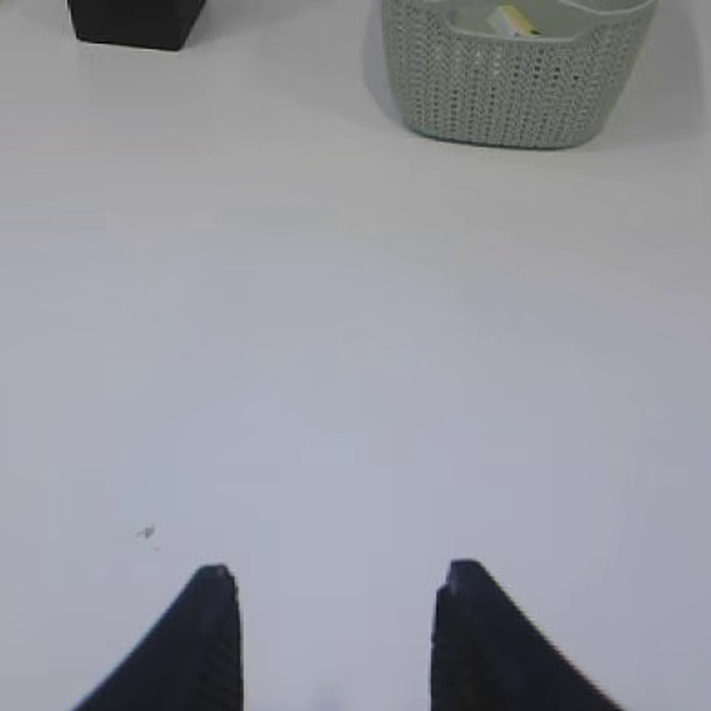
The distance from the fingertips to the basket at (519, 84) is 43 centimeters.
